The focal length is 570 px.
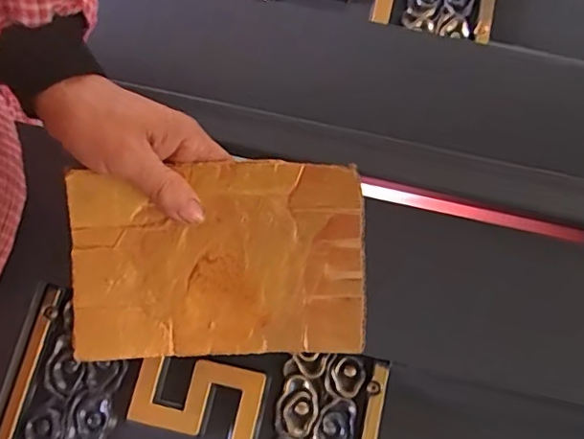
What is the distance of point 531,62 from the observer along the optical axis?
0.481m

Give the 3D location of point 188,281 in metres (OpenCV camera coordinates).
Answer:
(-0.062, 0.037, 0.340)

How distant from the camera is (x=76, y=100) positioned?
304 mm

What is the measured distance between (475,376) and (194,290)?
231 mm

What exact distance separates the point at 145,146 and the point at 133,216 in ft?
0.152

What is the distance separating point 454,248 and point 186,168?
224 millimetres

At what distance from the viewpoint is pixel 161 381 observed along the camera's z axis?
42.9 centimetres

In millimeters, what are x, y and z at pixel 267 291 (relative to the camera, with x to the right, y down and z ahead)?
(-14, 43, 338)

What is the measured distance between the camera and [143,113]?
0.319 m

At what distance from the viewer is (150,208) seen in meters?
0.338

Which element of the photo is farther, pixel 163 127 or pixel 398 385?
pixel 398 385

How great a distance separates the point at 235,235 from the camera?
0.338 metres

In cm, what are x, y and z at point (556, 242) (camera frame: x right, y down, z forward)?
(20.1, 1.7, 43.5)

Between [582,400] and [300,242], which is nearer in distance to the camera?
[300,242]

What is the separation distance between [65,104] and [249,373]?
23.1cm

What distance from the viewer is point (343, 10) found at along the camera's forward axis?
19.75 inches

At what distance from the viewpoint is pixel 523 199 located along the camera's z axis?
17.34 inches

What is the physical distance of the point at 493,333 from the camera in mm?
438

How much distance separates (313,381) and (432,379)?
9.1cm

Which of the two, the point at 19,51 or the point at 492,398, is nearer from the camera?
the point at 19,51

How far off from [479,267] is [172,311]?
0.239 metres
